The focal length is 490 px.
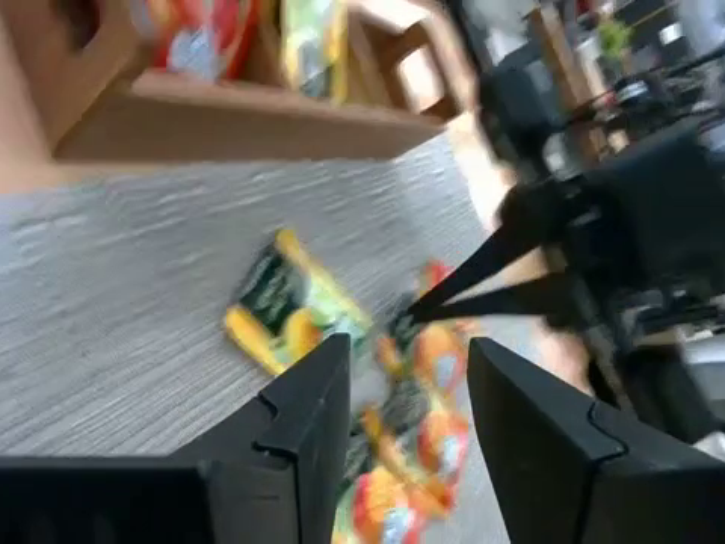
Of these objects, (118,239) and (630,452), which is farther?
(118,239)

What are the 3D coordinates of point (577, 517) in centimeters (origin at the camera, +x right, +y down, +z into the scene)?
(2.8, 3.2, 6.2)

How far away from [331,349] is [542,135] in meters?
0.175

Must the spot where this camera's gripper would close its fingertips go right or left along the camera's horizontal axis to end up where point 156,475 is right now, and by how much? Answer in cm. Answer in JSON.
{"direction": "left", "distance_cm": 2.7}

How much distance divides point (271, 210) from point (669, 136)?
0.580 ft

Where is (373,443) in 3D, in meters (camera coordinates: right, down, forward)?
(0.006, 0.089, 0.252)

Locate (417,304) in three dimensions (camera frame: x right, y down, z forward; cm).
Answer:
(2.8, 1.6, 24.7)

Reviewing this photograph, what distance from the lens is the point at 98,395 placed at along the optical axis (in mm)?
160

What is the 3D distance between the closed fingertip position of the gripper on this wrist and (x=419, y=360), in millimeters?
201

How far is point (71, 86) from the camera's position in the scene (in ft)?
0.507

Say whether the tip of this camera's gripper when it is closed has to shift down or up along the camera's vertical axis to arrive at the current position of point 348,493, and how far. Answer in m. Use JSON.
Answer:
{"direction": "down", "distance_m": 0.083}

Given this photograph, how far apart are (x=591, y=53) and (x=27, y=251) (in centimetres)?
186.0

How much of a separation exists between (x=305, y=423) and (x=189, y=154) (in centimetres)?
17.4

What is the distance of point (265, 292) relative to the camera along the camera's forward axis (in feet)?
0.748

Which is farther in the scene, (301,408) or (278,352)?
(278,352)

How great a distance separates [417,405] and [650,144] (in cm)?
18.6

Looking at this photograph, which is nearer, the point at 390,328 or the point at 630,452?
the point at 630,452

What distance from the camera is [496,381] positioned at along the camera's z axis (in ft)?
0.285

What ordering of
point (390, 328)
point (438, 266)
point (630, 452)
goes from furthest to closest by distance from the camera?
point (438, 266), point (390, 328), point (630, 452)

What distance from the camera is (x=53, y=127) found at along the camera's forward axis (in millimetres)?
165

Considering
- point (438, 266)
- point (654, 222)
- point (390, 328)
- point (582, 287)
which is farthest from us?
point (438, 266)

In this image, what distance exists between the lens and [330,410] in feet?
0.256

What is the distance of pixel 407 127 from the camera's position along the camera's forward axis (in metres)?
0.299

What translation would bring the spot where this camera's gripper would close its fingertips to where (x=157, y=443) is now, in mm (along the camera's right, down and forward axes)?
(-84, 39, 60)

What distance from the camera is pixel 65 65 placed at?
0.507 feet

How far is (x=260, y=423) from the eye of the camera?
0.216 feet

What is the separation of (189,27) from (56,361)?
0.387ft
